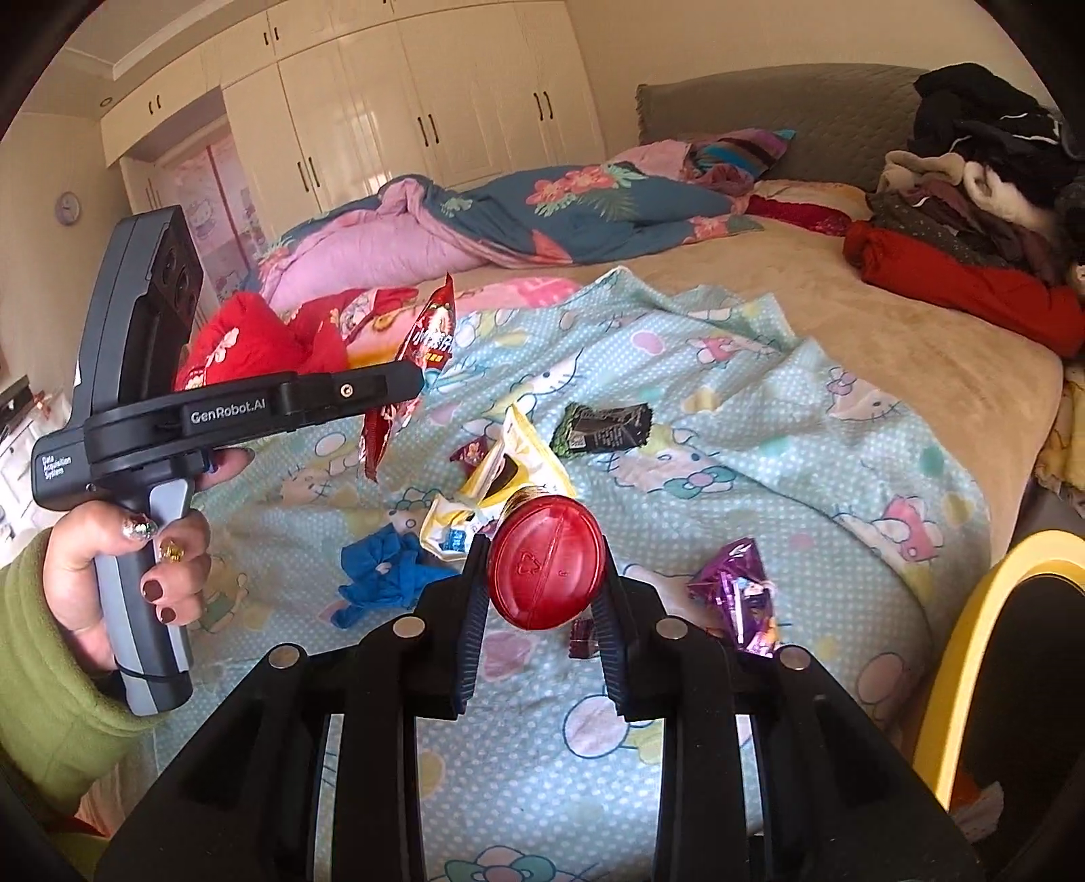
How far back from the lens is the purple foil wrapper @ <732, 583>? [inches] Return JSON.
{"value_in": 6.7}
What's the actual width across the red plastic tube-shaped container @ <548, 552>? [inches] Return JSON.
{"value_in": 1.1}
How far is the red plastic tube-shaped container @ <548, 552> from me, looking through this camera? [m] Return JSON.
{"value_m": 0.093}
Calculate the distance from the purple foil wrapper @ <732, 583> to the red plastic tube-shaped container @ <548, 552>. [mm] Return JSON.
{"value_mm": 122}
